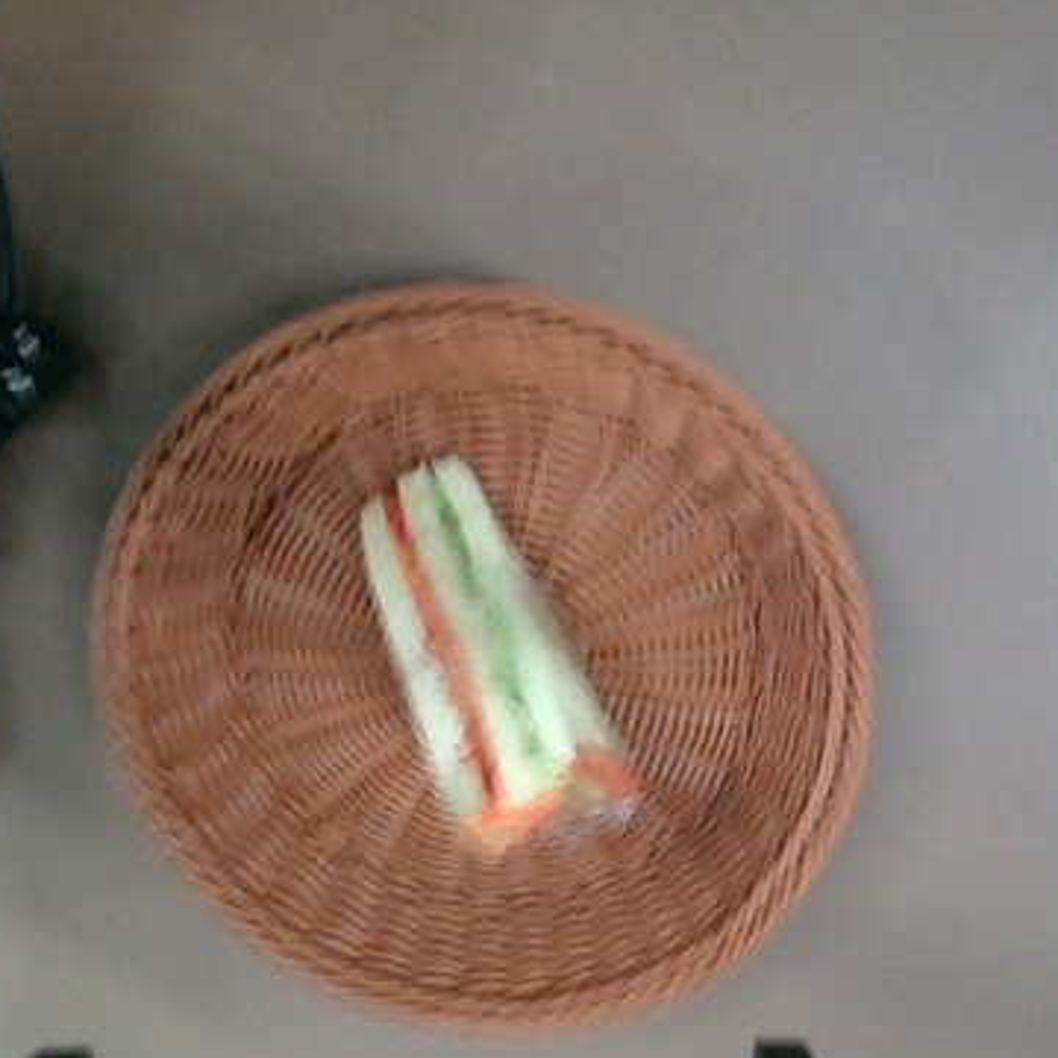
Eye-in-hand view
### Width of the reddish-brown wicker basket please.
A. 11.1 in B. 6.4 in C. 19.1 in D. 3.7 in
A.

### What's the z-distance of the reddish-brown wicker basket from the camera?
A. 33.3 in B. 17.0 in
B.

